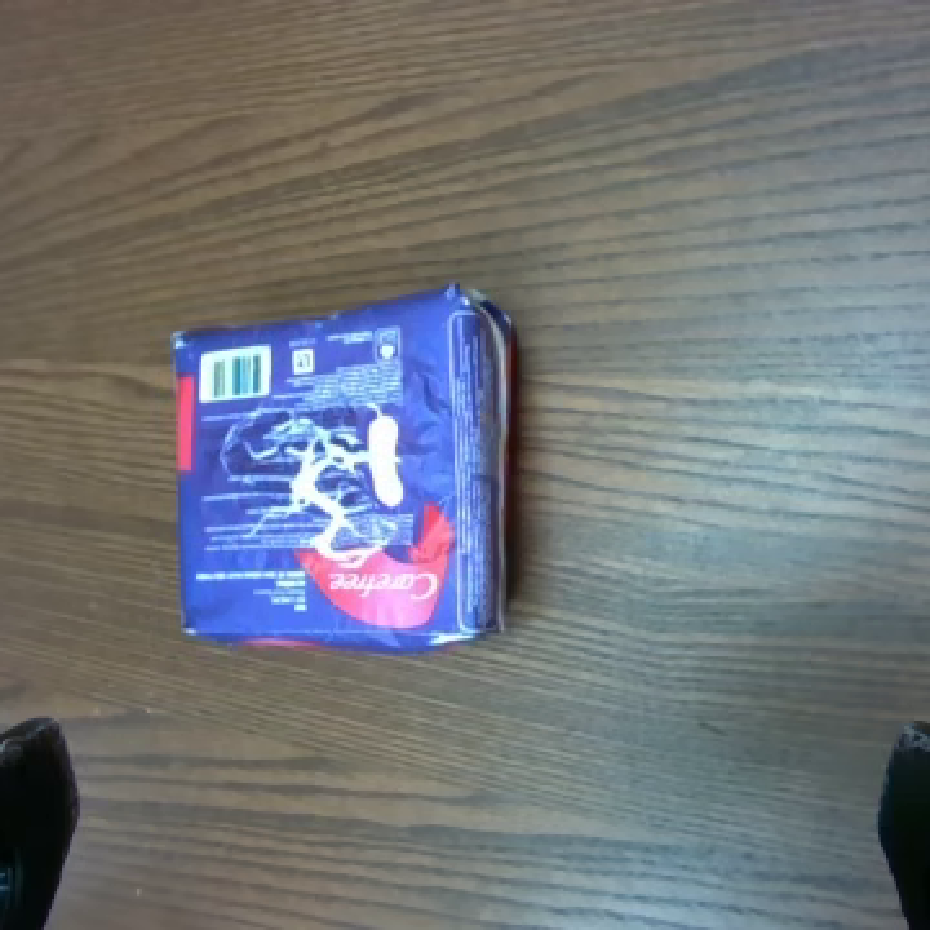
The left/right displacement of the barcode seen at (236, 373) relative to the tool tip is 9.0 cm to the left.
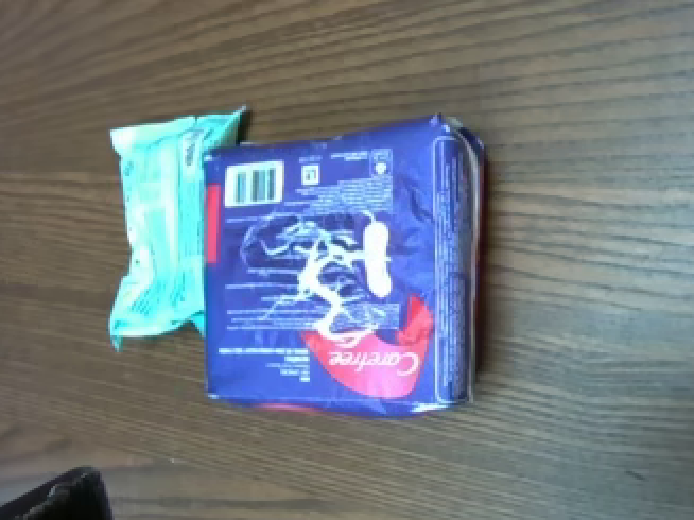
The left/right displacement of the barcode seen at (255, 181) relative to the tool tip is 8.5 cm to the left.
